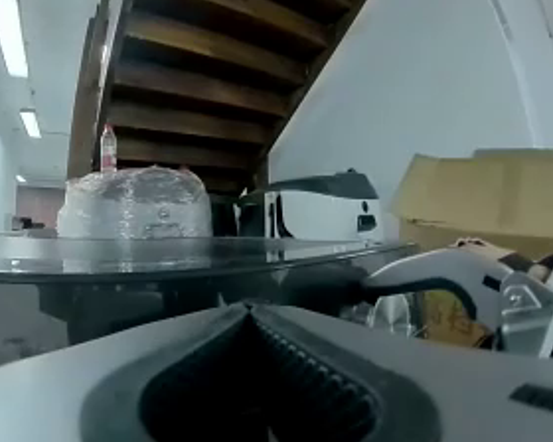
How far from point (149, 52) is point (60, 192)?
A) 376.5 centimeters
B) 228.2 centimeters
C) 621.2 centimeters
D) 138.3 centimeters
A)
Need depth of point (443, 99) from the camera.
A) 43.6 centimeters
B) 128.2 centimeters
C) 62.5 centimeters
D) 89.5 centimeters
B)
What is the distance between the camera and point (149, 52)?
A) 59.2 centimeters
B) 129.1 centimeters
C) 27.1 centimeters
B)
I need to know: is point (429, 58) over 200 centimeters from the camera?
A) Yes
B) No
B)
